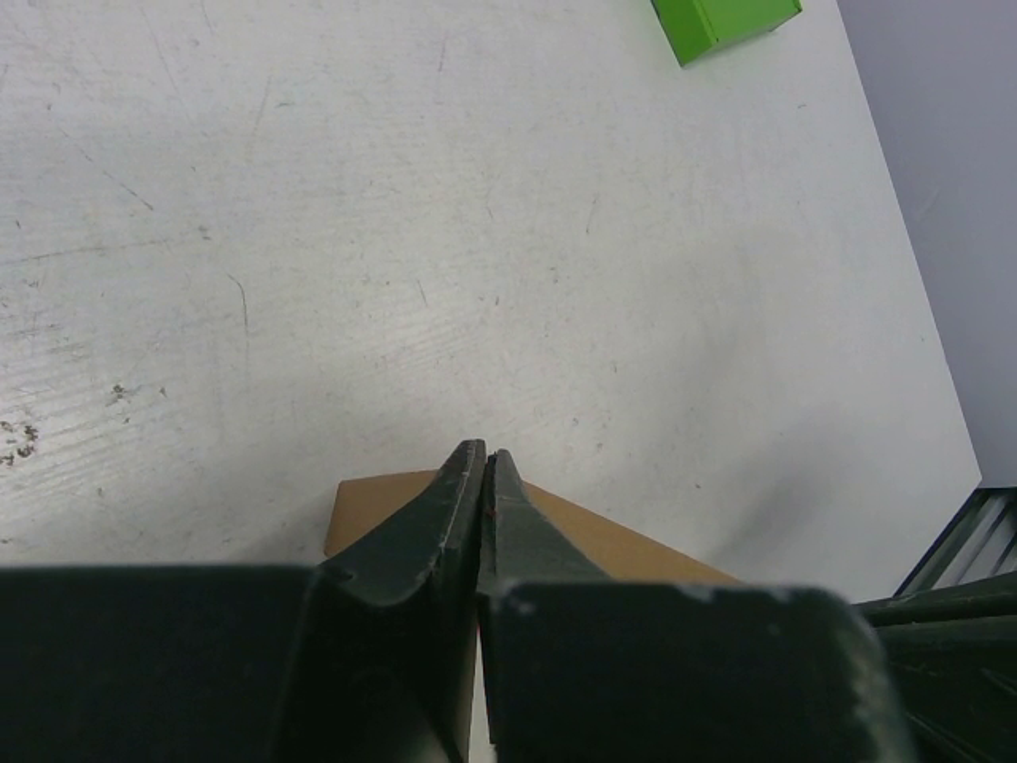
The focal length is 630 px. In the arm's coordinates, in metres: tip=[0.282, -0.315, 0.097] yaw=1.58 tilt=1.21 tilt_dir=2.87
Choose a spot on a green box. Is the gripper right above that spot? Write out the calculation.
Green box: pixel (696, 24)
Spot straight below the gripper: (363, 479)
Error right in the picture ≈ 0.179 m
Error up in the picture ≈ 0.270 m
Picture right, in the arm's axes = (cos(yaw), sin(yaw)) = (cos(1.58), sin(1.58)) = (-0.009, 1.000)
Picture up, in the arm's axes = (-sin(yaw), cos(yaw)) = (-1.000, -0.009)
Move = error right × picture right + error up × picture up = 0.179 × (-0.009, 1.000) + 0.270 × (-1.000, -0.009) = (-0.272, 0.177) m
Target = tip + move = (0.282, -0.315) + (-0.272, 0.177) = (0.010, -0.138) m
Distance to move = √((-0.272)² + 0.177²) = 0.325 m
Lined up (within 0.02 m)? 0.325 ≥ 0.02, so no
